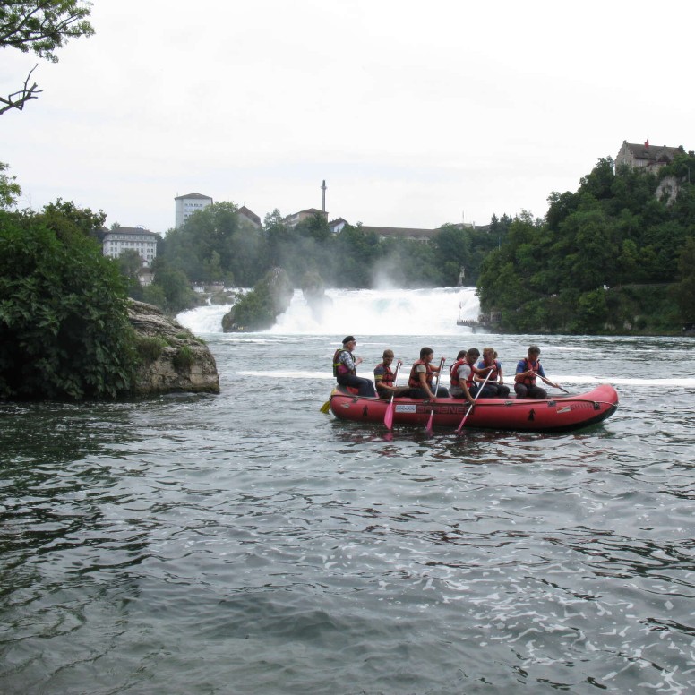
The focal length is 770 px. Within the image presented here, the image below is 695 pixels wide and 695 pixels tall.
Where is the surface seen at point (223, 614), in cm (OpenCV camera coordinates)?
(-88, 190, 549)

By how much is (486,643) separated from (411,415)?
29.8 ft

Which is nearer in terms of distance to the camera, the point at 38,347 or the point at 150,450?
the point at 150,450

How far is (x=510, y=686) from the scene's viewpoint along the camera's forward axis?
461cm

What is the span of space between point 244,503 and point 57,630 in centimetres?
338

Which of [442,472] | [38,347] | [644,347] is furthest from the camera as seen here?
[644,347]

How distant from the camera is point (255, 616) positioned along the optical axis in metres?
5.48

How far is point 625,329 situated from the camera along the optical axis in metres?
74.1

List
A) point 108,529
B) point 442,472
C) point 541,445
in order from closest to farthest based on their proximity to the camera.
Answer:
point 108,529, point 442,472, point 541,445

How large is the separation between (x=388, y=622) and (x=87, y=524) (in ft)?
11.8

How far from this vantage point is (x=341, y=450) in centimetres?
1200

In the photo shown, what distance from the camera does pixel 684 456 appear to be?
11.4 metres

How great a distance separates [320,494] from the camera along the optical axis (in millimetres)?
8930

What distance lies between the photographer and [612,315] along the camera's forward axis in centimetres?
7625

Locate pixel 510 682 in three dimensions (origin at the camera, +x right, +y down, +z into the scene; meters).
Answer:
(0.98, 2.01, 4.66)

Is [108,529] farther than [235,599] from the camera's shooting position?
Yes

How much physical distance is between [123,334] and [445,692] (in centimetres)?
1426

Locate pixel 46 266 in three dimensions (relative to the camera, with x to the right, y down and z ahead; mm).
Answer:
(-6598, -1775, 16953)

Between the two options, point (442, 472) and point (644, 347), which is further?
point (644, 347)

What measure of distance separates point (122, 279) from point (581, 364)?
20.3m

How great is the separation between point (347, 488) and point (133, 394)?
33.4ft

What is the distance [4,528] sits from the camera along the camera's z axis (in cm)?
734

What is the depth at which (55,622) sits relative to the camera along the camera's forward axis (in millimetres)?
5309
